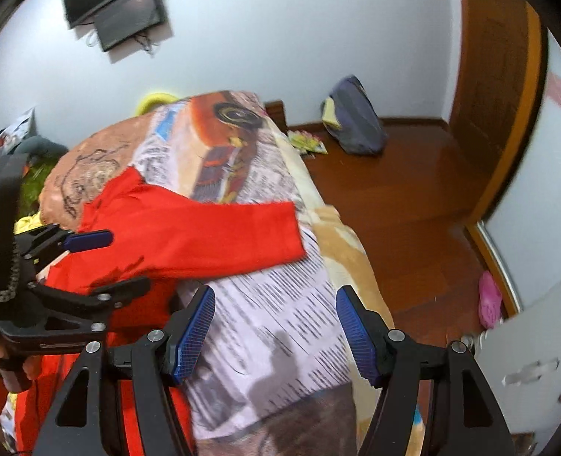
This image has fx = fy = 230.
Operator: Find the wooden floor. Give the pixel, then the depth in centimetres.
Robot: (x=410, y=211), 92.8 cm
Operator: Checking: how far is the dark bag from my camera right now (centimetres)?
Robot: 110.2 cm
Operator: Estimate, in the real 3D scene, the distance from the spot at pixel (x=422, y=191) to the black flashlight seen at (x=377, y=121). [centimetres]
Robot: not in view
